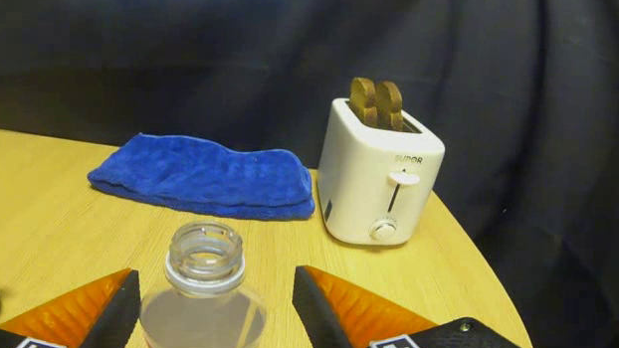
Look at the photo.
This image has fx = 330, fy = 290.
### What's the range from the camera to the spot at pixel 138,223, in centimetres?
Approximately 35.4 centimetres

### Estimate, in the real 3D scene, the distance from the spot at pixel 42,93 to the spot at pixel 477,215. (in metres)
Approximately 0.935 metres

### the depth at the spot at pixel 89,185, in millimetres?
Approximately 392 millimetres

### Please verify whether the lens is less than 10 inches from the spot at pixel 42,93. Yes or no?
No

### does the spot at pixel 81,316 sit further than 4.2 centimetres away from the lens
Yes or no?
Yes

